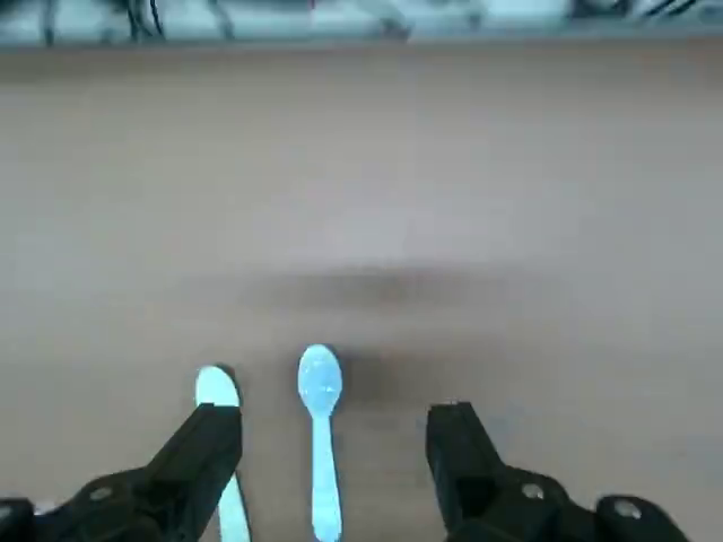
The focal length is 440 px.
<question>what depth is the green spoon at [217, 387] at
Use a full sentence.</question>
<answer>Seen from the camera, the green spoon at [217, 387] lies at a depth of 13.2 inches.</answer>
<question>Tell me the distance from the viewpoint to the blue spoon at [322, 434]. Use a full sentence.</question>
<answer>The blue spoon at [322, 434] has a depth from the camera of 13.2 inches.</answer>
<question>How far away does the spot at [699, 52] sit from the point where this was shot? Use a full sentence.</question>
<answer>The spot at [699, 52] appears at a camera distance of 12.6 inches.</answer>
